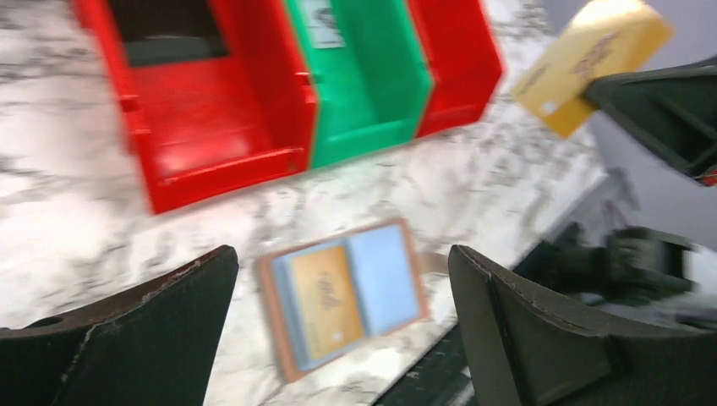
Query: A person facing the same way as the camera: which side of the gold-toned credit card seen at (x=320, y=268) is the gold VIP card seen at (x=618, y=31) on for them, left or right?
Result: Right.
Query: To slide the gold-toned credit card seen at (x=320, y=268) away from the gold VIP card seen at (x=618, y=31), which way do I push it, right or left, from the camera's view?
Result: Left.
Query: Sweeping upward from the bottom border of the picture, would the gold-toned credit card seen at (x=320, y=268) be reached after the gold VIP card seen at (x=618, y=31)?
Result: No.
